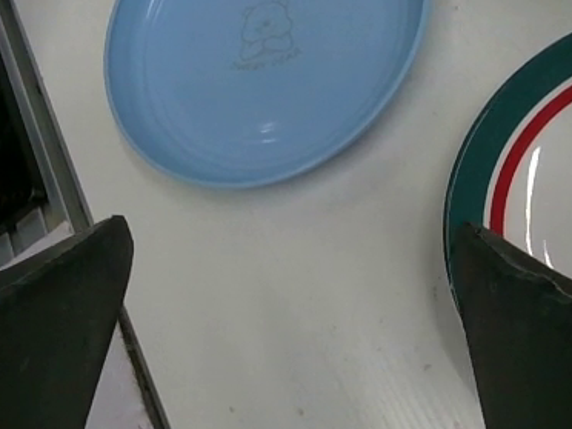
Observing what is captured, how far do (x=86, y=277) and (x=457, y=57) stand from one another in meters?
0.233

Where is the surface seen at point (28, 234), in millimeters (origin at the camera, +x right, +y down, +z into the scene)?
(-166, 12, 398)

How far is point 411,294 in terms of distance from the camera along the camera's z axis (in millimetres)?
284

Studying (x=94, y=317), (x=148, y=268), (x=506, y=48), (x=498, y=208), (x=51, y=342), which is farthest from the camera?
(x=148, y=268)

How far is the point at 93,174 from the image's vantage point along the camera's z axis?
15.08 inches

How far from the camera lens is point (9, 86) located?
1.405ft

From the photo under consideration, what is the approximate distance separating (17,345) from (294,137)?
0.782 feet

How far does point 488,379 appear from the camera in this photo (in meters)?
0.122

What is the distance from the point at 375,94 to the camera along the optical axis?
305 millimetres

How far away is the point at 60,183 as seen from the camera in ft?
1.304

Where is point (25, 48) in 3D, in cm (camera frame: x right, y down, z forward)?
(-19.4, -12.4, 44.9)

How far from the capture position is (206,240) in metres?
0.338

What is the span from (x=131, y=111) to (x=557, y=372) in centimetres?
31.3

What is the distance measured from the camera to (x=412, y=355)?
279 millimetres

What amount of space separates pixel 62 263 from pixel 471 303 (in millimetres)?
86

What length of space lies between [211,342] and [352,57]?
0.554ft

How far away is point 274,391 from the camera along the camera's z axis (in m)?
0.304

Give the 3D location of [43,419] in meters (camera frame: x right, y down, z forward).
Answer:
(-0.042, 0.035, 0.108)

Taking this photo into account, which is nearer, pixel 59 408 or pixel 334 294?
pixel 59 408

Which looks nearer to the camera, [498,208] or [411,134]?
[498,208]

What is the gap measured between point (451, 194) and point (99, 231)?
17.4 cm

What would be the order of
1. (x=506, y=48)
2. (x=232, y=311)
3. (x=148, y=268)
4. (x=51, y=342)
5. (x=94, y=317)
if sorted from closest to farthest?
(x=51, y=342), (x=94, y=317), (x=506, y=48), (x=232, y=311), (x=148, y=268)

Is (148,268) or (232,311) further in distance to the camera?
(148,268)
